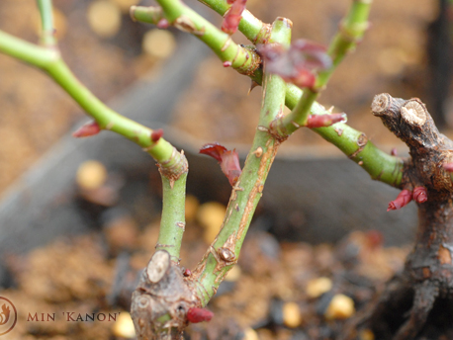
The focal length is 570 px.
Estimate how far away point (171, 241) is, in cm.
15.4
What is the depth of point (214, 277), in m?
0.155
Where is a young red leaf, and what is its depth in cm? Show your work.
Position in the image: (296, 61)
Endpoints: (263, 57), (330, 64)
Span in the image = √((330 − 263)² + (64 − 57)²) = 67 px
Physical span ≈ 1.4 cm
Depth = focal length × physical span ÷ span in the image = 570 × 1.4 ÷ 67 = 11.9 cm
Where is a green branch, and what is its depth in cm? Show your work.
Position in the image: (245, 182)
Endpoints: (204, 304), (289, 22)
Span in the image = √((289 − 204)² + (304 − 22)²) = 295 px
Physical span ≈ 8.0 cm
Depth = focal length × physical span ÷ span in the image = 570 × 8.0 ÷ 295 = 15.5 cm
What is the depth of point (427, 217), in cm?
17.5
